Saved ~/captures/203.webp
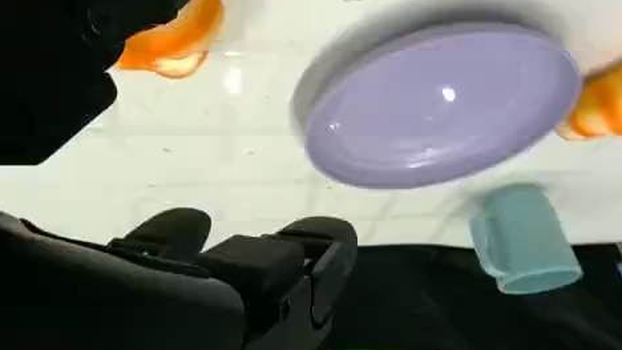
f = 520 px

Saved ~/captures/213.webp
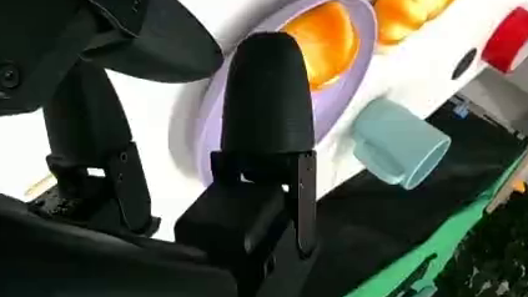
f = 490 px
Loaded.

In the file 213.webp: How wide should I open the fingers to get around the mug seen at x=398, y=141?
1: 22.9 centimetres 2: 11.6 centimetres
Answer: 2
